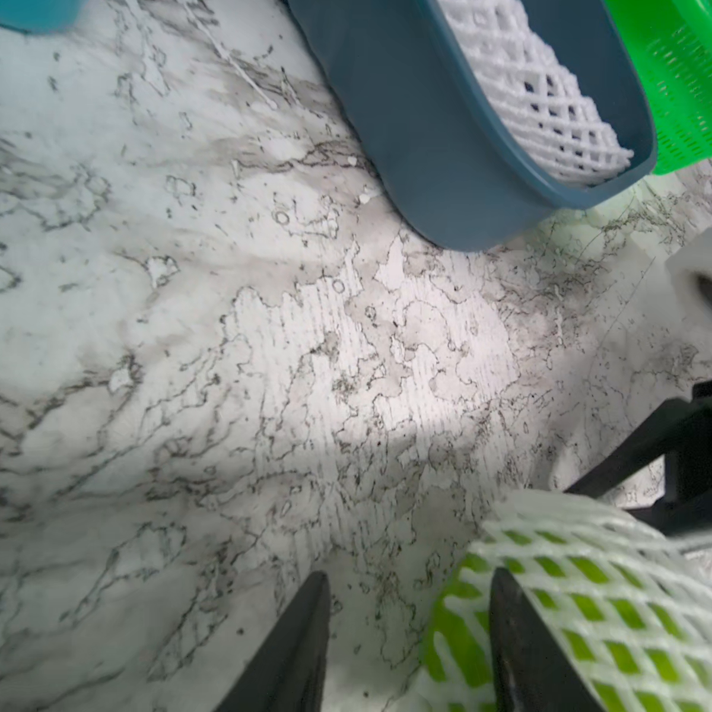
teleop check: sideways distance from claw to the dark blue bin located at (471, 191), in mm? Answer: 25 millimeters right, roughly.
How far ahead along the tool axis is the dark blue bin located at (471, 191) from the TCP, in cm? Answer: I'd say 9.3 centimeters.
